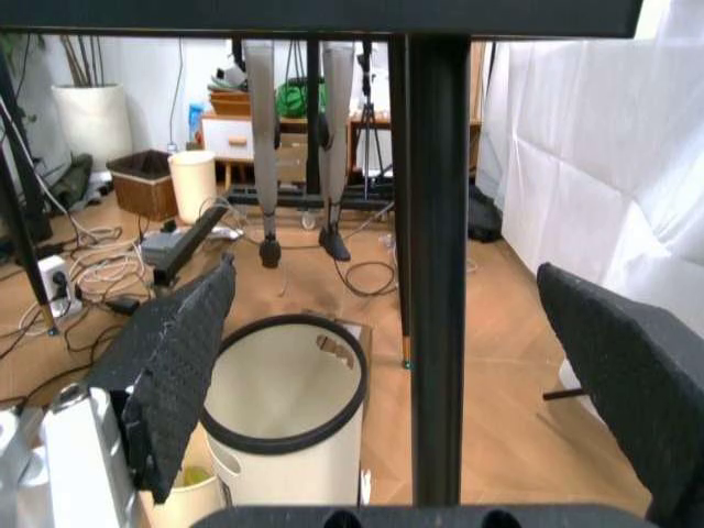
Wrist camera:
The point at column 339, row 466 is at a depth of 43.4 cm.
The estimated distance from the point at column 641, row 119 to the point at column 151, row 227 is 213.1 cm.
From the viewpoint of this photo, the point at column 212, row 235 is 186.3 cm away.
